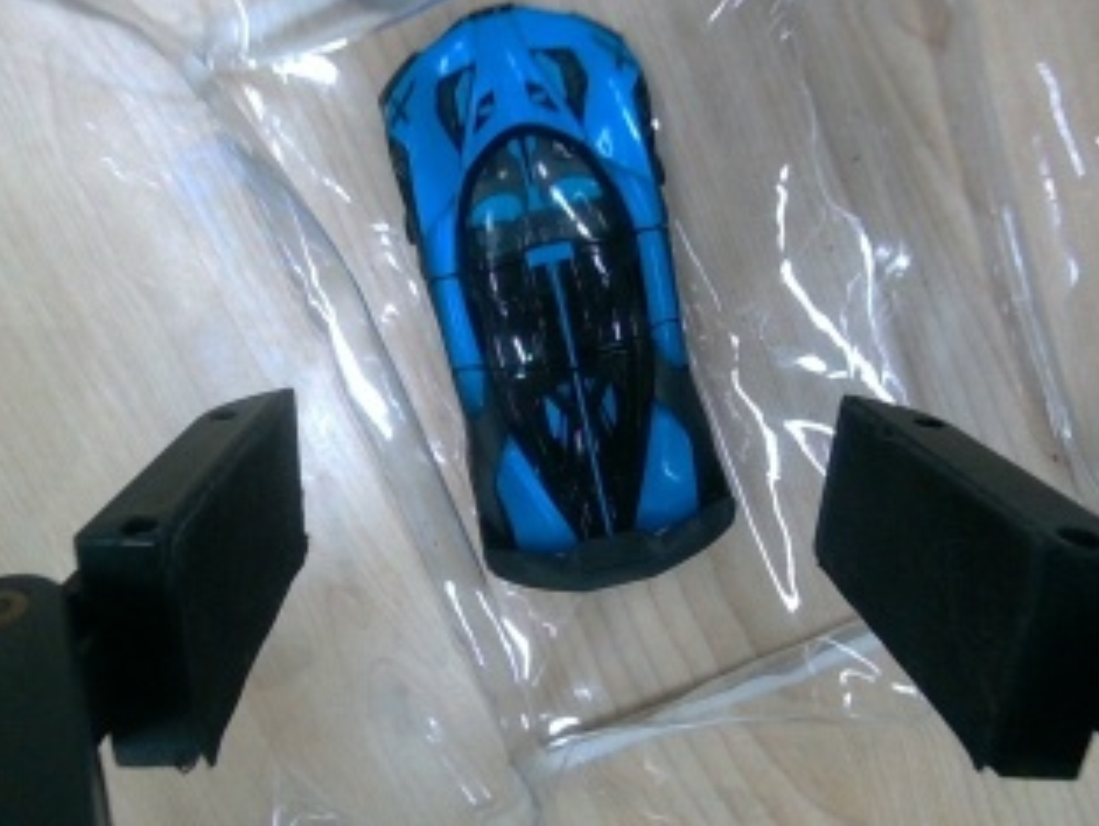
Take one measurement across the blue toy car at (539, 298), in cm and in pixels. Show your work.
True span ≈ 6.1 cm
Opposite edges: (439, 320), (669, 272)
Span in the image = √((669 - 439)² + (320 - 272)²) = 235 px
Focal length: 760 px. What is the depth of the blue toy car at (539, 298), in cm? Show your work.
Depth = focal length · true span / span in the image = 760 · 6.1 / 235 = 19.7 cm
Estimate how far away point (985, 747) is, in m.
0.073
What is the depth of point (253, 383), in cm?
22.6
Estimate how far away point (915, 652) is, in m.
0.084
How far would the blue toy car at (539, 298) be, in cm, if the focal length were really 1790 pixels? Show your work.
Depth = focal length · true span / span in the image = 1790 · 6.1 / 235 = 46.5 cm
